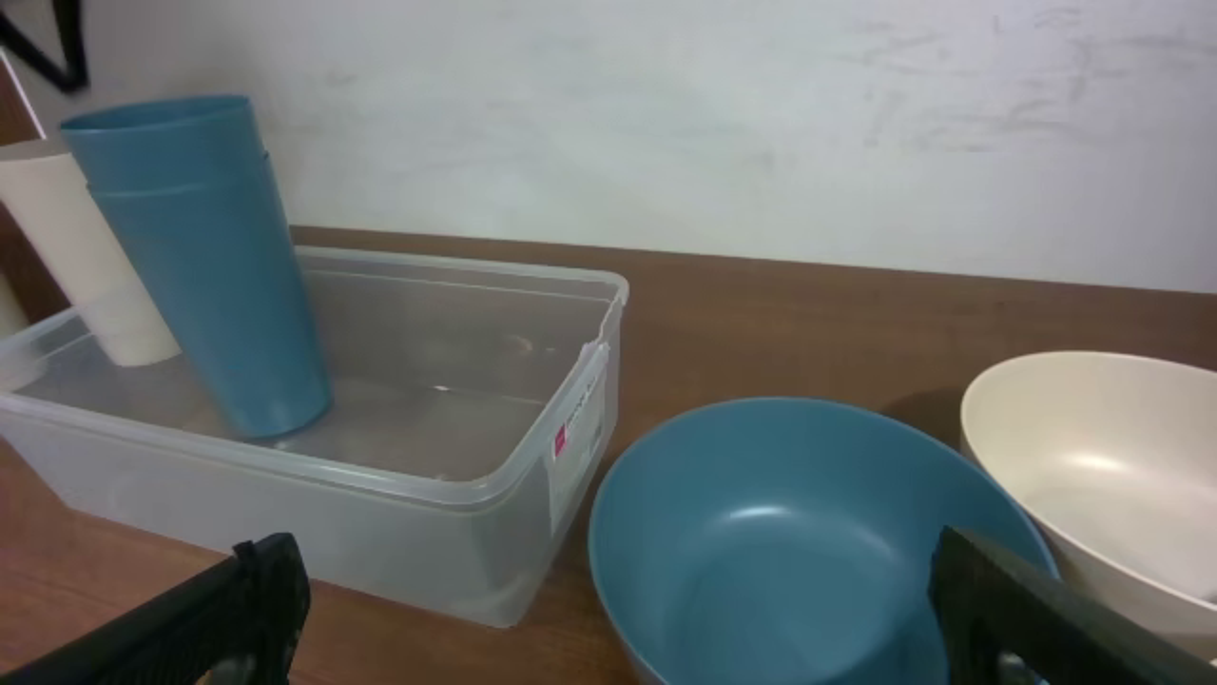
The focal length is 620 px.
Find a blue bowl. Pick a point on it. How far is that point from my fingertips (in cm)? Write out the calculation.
Where the fingertips would meet: at (601, 567), depth ≈ 9.5 cm
Blue bowl: at (780, 503), depth ≈ 31.2 cm
Ahead = object depth − fingertip depth = 31.2 − 9.5 = 21.7 cm
Right of the fingertips ≈ 9.0 cm
Down from the fingertips ≈ 4.8 cm
Straight-line distance = √(ahead² + right² + down²) = √(21.7² + 9.0² + 4.8²) = 24.0 cm
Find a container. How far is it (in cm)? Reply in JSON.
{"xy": [424, 488], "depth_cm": 22.5}
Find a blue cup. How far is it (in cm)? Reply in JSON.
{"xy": [149, 145], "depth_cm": 29.5}
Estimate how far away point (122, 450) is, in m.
0.276
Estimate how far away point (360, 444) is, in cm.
39.4
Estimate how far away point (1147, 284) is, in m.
0.522
